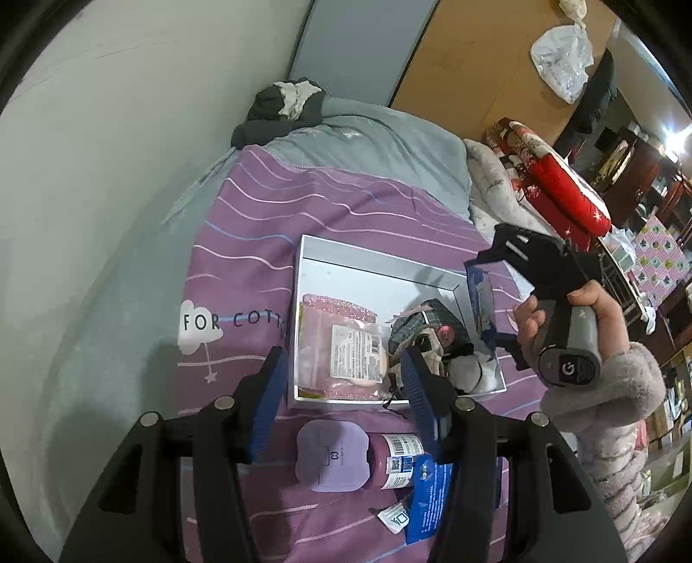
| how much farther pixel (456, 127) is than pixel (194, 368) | 72.3cm |
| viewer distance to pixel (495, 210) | 72.7cm |
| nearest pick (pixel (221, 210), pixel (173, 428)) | Pixel (173, 428) |
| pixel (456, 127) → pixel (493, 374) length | 103.5cm |
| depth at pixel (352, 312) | 26.9cm |
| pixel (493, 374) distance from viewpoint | 28.6cm |
